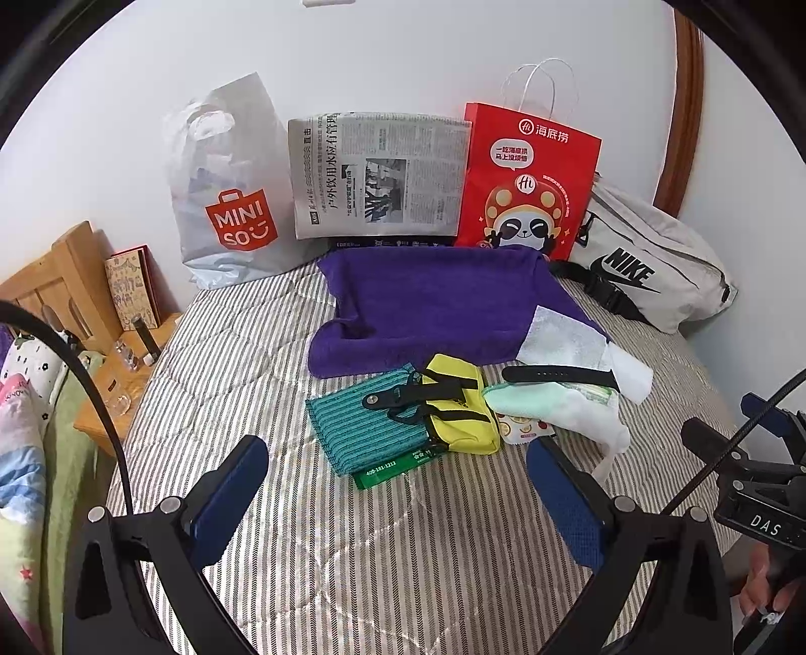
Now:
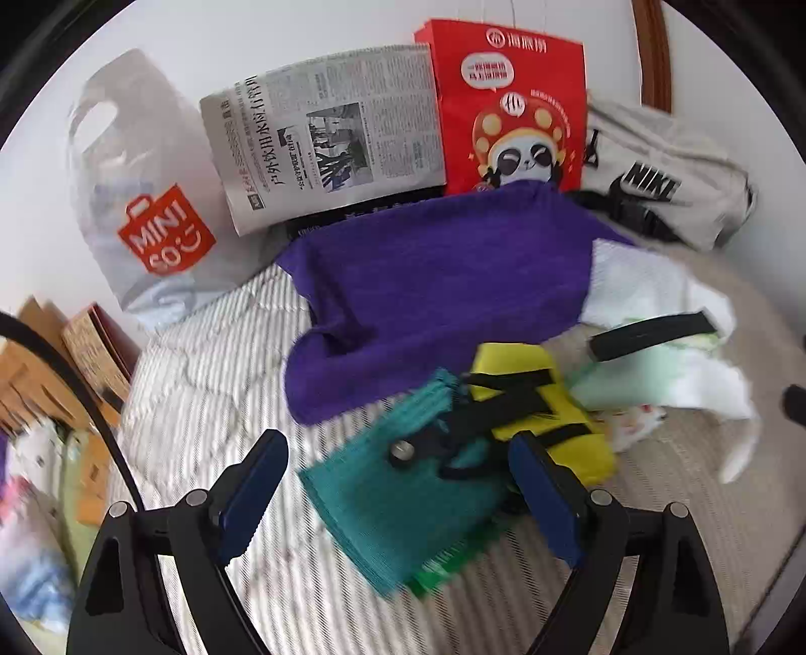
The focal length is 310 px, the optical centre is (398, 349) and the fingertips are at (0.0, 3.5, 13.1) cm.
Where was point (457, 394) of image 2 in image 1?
[412, 378]
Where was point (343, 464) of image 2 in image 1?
[335, 401]
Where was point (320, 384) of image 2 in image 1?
[331, 354]
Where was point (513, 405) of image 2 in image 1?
[441, 391]
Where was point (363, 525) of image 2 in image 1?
[338, 435]
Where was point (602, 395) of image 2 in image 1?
[506, 405]
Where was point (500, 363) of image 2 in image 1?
[443, 367]
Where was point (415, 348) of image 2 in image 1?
[396, 346]
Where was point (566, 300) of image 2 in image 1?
[505, 341]
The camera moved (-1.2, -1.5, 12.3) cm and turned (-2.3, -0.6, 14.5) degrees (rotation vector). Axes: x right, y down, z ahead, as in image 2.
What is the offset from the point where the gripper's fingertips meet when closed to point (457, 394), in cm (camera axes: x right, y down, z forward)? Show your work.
Match in image 1: (412, 378)
Lens distortion: small
Without the rotation = (412, 378) rotated by (2.3, 0.6, -14.5) degrees = (420, 361)
Parallax in x = 420 - 457 = -37 px
Pixels from centre = 420 - 398 = 22 px
Depth = (focal length × move right - pixels from centre × move ahead) / parallax = (310 × (-1.2) - 22 × 12.3) / (-37) = (-372 - 270.6) / (-37) = -642.6 / (-37) = 17.4 cm
Right of the camera = (x - centre x) × depth / focal length = (457 - 398) × 17.4 / 310 = 3.3 cm
Down from the camera = (y - centre y) × depth / focal length = (394 - 349) × 17.4 / 310 = 2.5 cm
Offset = (right, down, depth) - fingertips = (3.3, 2.5, 17.4) - (0.0, 3.5, 13.1) = (3.3, -1.0, 4.3) cm
Between the fingers? no
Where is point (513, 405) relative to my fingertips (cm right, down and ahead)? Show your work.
Match in image 1: (441, 391)
Lens distortion: too large to triangulate
Estimated depth ≈ 15.8 cm
Right of the camera ≈ 6.2 cm
Down from the camera ≈ 3.0 cm
Offset = (right, down, depth) - fingertips = (6.2, 3.0, 15.8) - (0.0, 3.5, 13.1) = (6.2, -0.5, 2.7) cm
Between the fingers? no
